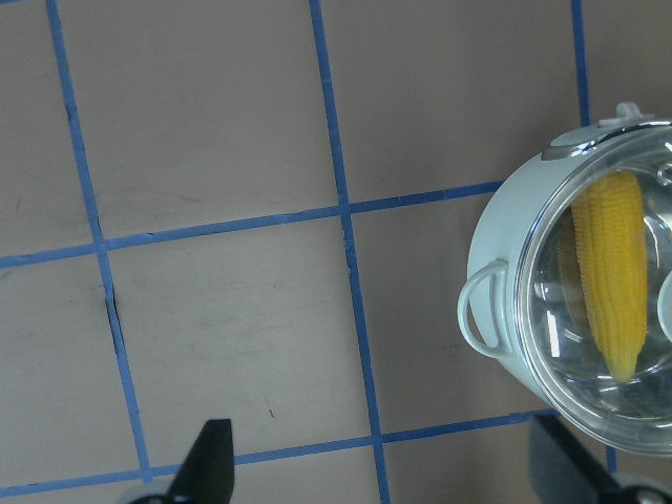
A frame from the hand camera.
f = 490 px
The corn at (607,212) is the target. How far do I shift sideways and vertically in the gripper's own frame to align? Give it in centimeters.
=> Move 19.7 cm right and 6.6 cm up.
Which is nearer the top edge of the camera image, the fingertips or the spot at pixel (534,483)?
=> The fingertips are closer to the top edge than the spot at pixel (534,483).
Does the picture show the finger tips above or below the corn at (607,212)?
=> The finger tips appear below the corn at (607,212) in the picture.
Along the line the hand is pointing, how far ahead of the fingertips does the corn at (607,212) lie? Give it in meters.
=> 0.226 m.
